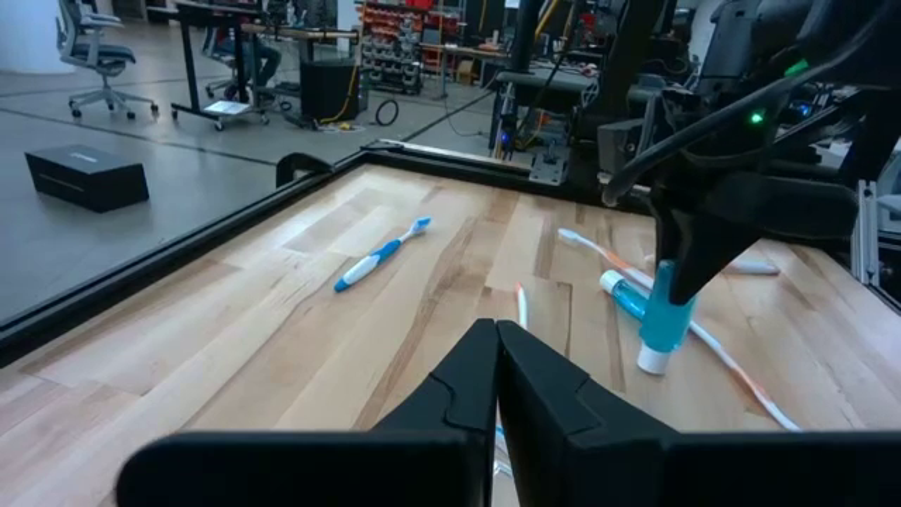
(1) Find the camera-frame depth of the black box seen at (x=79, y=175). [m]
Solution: 1.851 m.
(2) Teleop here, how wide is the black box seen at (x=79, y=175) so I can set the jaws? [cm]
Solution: 25.0 cm.
